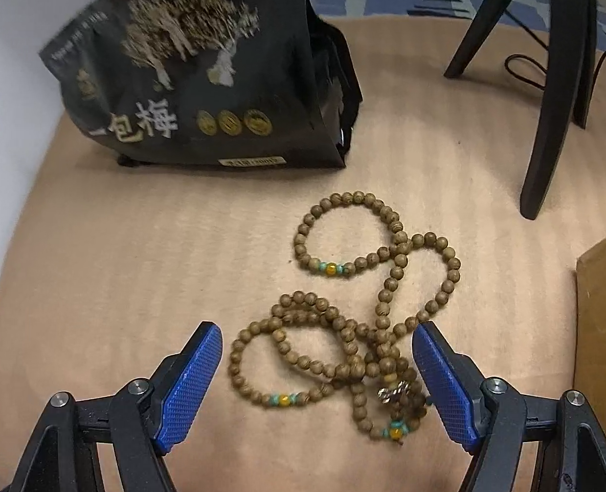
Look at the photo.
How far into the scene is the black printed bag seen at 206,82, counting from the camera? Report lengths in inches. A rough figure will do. Somewhere near 6 in.
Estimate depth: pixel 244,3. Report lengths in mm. Approximately 99 mm.
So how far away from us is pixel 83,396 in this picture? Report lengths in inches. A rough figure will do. 7 in.
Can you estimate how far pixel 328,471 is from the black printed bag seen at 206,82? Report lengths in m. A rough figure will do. Around 0.21 m, point to point.
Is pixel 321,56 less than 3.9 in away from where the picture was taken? No
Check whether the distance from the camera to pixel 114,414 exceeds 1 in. Yes
